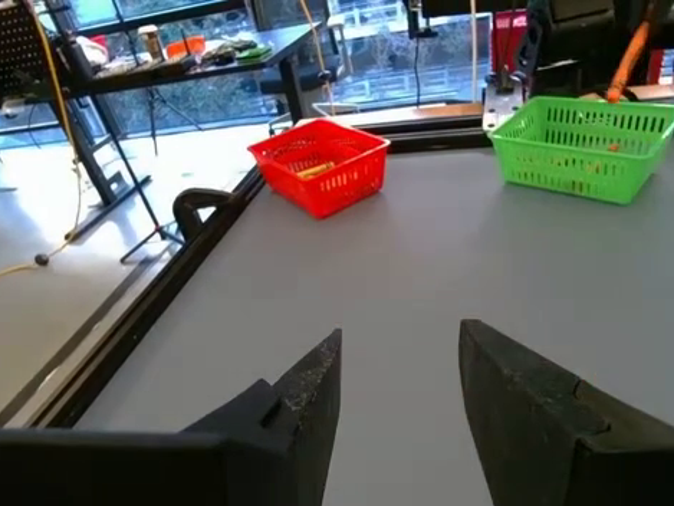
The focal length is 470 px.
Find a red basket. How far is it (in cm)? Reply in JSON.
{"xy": [316, 144], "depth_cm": 62.2}
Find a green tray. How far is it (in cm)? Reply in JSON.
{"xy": [588, 160], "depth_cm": 42.0}
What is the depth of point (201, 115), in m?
3.546
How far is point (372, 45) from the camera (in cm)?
308.2
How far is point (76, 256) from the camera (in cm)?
242.5
